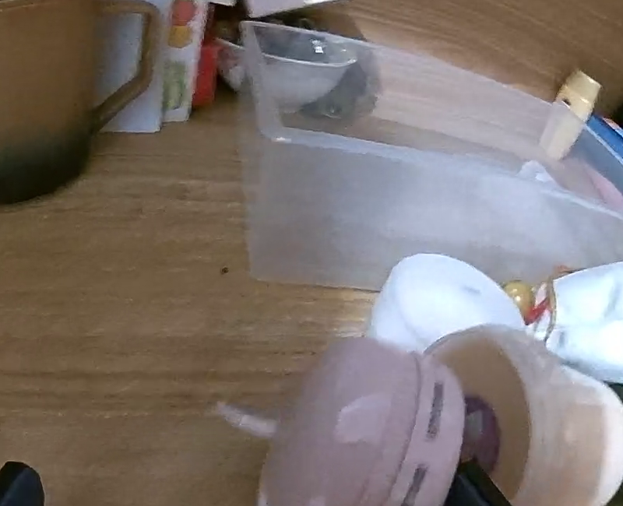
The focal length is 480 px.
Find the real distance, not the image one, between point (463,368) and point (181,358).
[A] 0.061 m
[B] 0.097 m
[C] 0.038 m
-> [B]
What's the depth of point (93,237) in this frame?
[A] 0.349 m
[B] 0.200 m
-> [B]
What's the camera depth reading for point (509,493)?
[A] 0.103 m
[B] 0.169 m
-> [A]
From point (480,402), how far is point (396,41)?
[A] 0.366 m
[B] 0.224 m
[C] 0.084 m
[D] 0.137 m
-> [A]
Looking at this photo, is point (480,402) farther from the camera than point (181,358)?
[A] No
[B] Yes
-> [A]
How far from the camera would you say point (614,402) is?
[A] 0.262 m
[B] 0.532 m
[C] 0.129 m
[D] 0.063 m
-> [C]
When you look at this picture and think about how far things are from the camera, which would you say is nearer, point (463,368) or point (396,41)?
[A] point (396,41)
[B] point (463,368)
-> [B]
